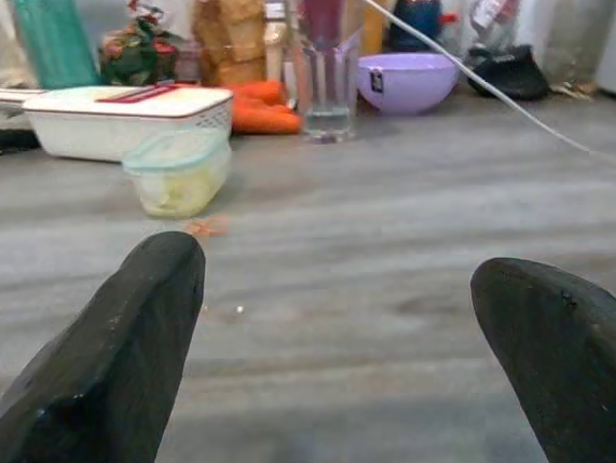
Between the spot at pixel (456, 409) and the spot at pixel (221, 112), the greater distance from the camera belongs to the spot at pixel (221, 112).
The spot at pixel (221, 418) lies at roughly 0.164 metres from the camera.
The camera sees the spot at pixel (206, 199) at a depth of 0.325 metres.
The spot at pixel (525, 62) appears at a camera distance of 0.600 metres.
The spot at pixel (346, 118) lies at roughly 0.472 metres from the camera.
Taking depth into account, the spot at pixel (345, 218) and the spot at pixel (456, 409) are 0.168 metres apart.
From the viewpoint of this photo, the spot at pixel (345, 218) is 0.308 metres away.
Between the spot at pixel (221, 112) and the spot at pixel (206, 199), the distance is 0.139 metres.
